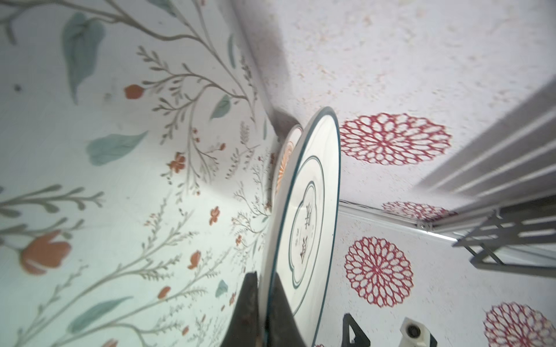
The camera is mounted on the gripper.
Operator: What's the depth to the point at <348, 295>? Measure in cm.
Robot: Estimated at 68.7cm.
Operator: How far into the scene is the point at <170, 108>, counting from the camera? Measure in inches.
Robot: About 4.9in.
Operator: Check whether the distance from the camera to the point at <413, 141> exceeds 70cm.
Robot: no
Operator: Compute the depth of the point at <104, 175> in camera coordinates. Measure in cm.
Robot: Depth: 9.7cm.
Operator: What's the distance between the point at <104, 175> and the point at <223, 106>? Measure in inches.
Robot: 4.0in
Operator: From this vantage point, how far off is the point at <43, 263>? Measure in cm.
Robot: It's 8.2cm away.
